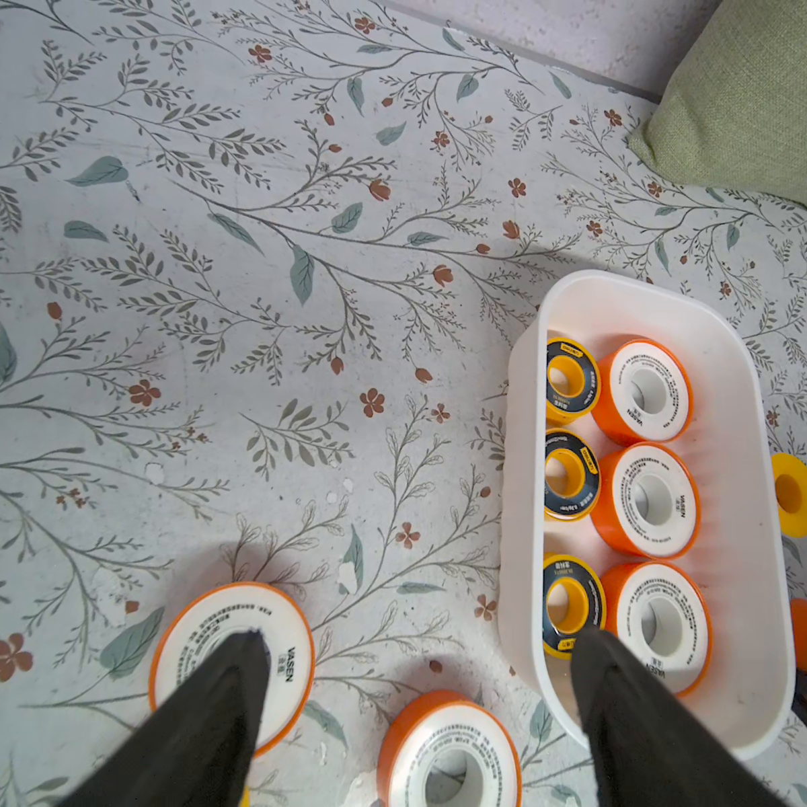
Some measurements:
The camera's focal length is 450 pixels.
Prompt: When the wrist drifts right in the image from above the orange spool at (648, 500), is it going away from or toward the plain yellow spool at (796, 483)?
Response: toward

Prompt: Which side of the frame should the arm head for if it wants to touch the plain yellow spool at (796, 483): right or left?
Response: right

